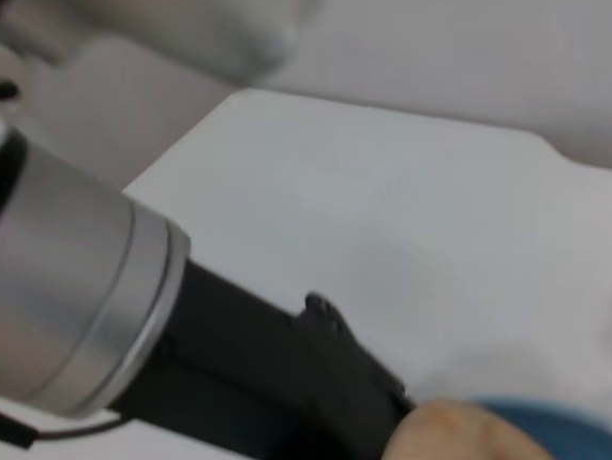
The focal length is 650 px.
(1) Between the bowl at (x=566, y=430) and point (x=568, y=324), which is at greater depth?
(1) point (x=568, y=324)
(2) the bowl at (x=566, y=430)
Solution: (1) point (x=568, y=324)
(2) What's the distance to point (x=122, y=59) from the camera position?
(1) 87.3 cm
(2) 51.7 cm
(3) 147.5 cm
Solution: (1) 87.3 cm
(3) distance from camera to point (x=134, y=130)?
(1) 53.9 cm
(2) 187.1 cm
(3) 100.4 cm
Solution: (3) 100.4 cm
